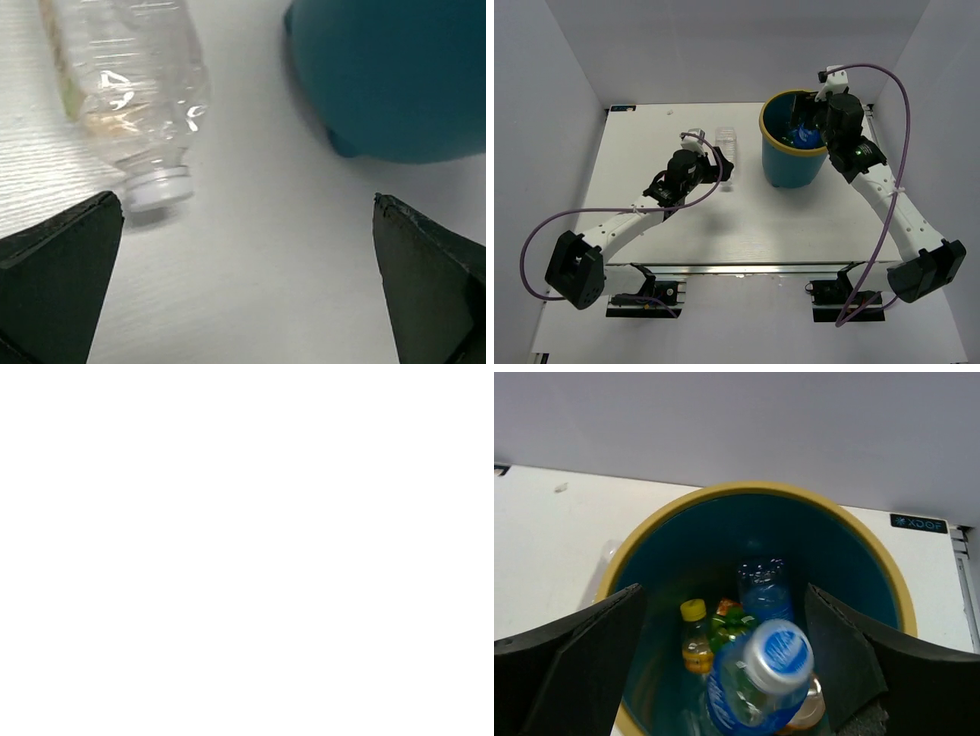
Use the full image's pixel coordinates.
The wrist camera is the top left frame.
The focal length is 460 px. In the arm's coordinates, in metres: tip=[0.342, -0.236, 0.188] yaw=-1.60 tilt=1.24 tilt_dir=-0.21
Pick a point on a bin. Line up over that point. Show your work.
Bin: at (478, 21)
Spot straight below the gripper: (132, 251)
Error right in the picture ~ 0.113 m
Error up in the picture ~ 0.095 m
Picture right, in the arm's axes = (cos(yaw), sin(yaw)) = (cos(-1.60), sin(-1.60)) = (-0.029, -1.000)
Picture up, in the arm's axes = (-sin(yaw), cos(yaw)) = (1.000, -0.029)
Move = error right * picture right + error up * picture up = 0.113 * (-0.029, -1.000) + 0.095 * (1.000, -0.029) = (0.092, -0.116) m
Goal = tip + move = (0.342, -0.236) + (0.092, -0.116) = (0.434, -0.352) m
Distance to move = sqrt(0.092**2 + (-0.116)**2) = 0.148 m
Already lined up (within 0.02 m)? 0.148 >= 0.02, so no
